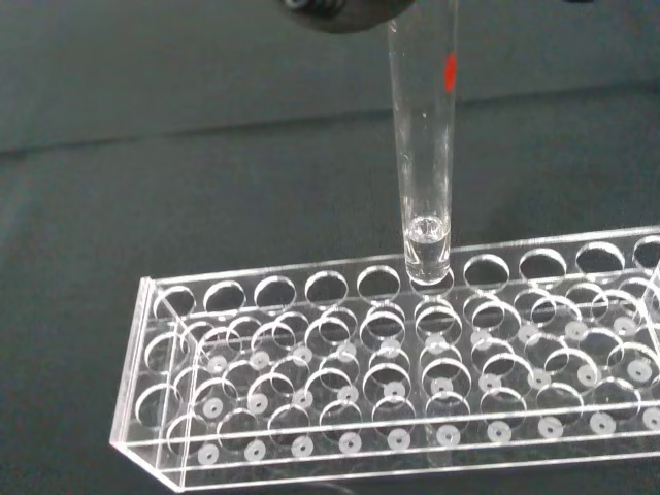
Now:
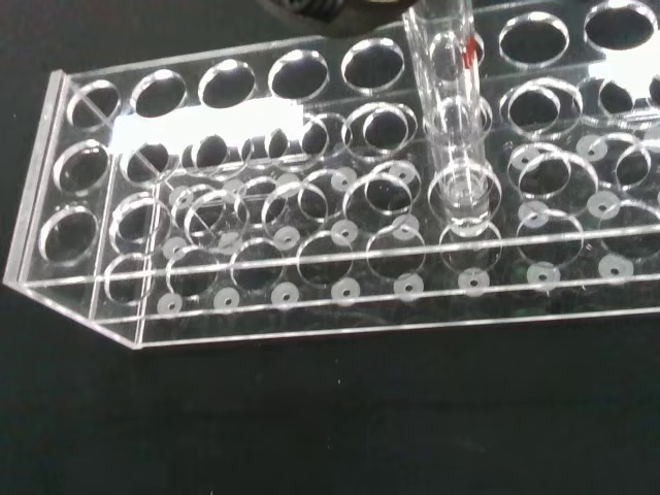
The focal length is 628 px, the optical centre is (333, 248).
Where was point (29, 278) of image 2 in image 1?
[127, 440]
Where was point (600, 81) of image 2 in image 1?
[531, 297]
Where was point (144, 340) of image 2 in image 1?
[186, 485]
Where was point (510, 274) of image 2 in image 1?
[475, 432]
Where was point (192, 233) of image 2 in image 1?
[229, 395]
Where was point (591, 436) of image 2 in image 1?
out of view
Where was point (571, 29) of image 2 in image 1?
[510, 268]
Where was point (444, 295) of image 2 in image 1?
[429, 451]
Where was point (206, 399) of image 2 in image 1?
out of view
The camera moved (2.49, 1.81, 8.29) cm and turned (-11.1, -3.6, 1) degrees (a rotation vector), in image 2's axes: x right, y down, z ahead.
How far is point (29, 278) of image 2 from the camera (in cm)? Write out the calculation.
Match in image 1: (127, 440)
Lens distortion: small
Corrected for the turn = (127, 440) rotated by (11.1, 3.6, -1) degrees = (179, 314)
Disparity in x = 179 - 29 = 150 px
Pixels from centre = 179 - 333 = -154 px
Depth = (focal length · move right - pixels from centre · move ahead) / disparity = (628 · 2.49 - (-154) · 8.29) / 150 = (1563.72 - (-1276.66)) / 150 = 2840.38 / 150 = 18.9 cm
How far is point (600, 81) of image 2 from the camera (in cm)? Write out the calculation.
Match in image 1: (531, 297)
Lens distortion: small
Corrected for the turn = (531, 297) rotated by (11.1, 3.6, -1) degrees = (576, 171)
Disparity in y = 171 - 81 = 90 px
Pixels from centre = 171 - 248 = -77 px
Depth = (focal length · move down - pixels from centre · move ahead) / disparity = (628 · 1.81 - (-77) · 8.29) / 90 = (1136.68 - (-638.33)) / 90 = 1775.01 / 90 = 19.7 cm
